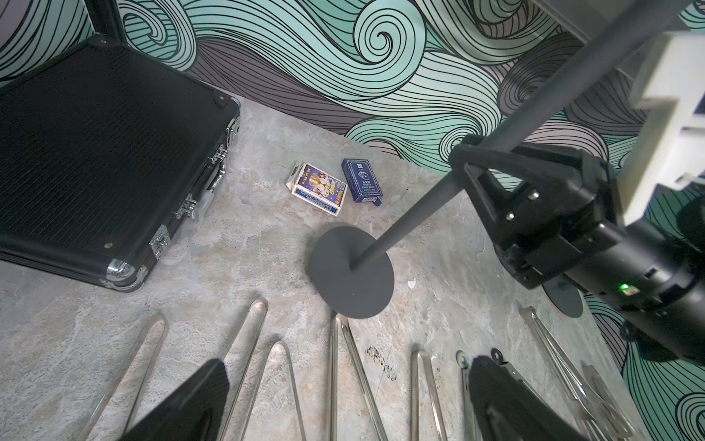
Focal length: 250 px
Measured left/right from the fingertips, the black case near x=94, y=160 sits 11.5 inches to the left.
To point right at the black case near x=94, y=160, the image-frame shift for the gripper is up.
The gripper's remaining advance to be level with the black case near x=94, y=160 is 8.7 inches.
